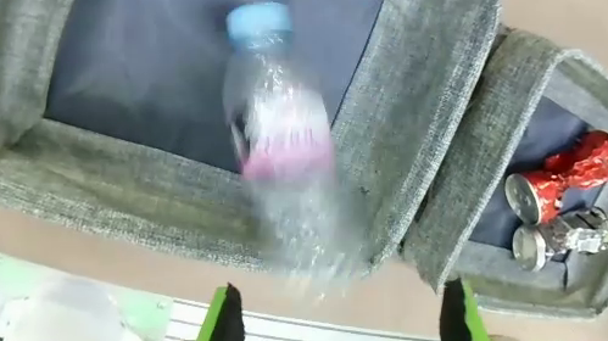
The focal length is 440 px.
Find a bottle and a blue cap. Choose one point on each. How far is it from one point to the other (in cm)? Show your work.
Bottle: at (275, 107), depth ≈ 25.1 cm
Blue cap: at (251, 21), depth ≈ 25.9 cm
Gap across the image ≈ 6.0 cm
Depth gap = 25.9 − 25.1 = 0.8 cm
Total distance = √(gap across the image² + depth gap²) = √(6.0² + 0.8²) = 6.1 cm
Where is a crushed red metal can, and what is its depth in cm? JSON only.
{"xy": [592, 162], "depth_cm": 36.0}
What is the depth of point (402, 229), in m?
0.28
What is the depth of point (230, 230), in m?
0.29
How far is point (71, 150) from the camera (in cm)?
27.5
